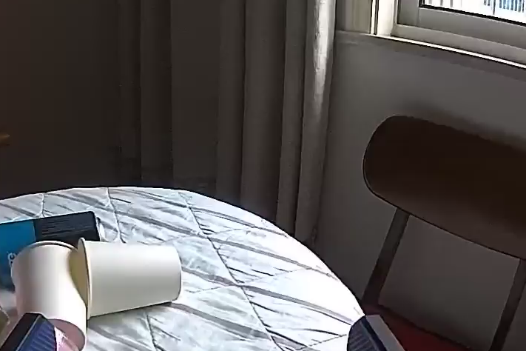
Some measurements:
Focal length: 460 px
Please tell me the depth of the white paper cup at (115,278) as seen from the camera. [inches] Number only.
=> 15.2
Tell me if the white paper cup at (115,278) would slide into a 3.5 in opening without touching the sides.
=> Yes.
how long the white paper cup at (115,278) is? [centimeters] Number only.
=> 9.7
